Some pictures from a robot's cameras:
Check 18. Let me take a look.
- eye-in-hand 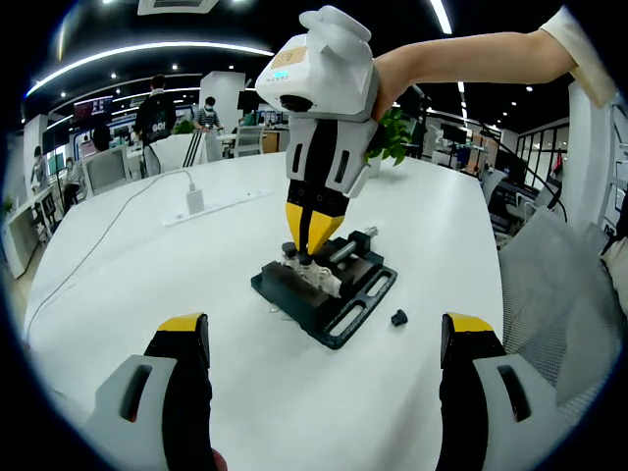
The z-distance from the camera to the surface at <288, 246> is 8.4 in.
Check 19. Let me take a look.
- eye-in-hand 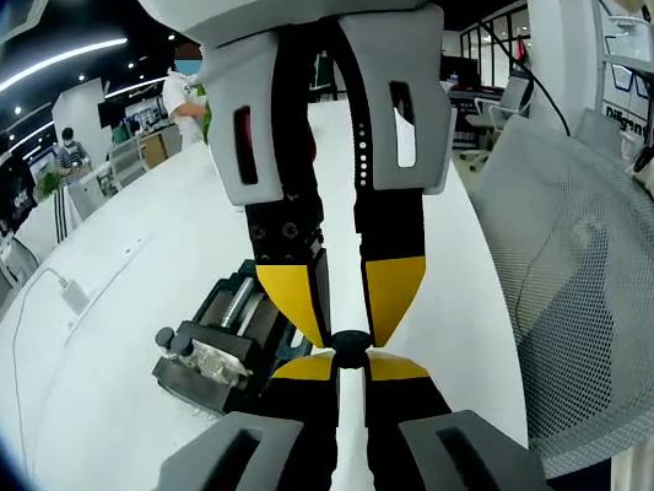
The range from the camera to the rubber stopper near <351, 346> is 4.4 in.
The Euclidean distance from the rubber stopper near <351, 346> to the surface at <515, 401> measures 6.1 in.
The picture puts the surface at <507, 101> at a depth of 58.2 in.
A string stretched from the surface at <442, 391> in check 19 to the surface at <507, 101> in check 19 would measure 89.5 in.
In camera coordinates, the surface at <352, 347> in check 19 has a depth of 4.4 in.
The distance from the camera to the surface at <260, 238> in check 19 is 3.6 in.
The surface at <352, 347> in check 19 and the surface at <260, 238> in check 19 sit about 2.5 in from each other.
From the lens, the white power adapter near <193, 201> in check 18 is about 15.2 in away.
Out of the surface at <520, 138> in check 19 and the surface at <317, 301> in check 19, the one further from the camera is the surface at <520, 138> in check 19.
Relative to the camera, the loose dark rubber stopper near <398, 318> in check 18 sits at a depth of 7.8 in.
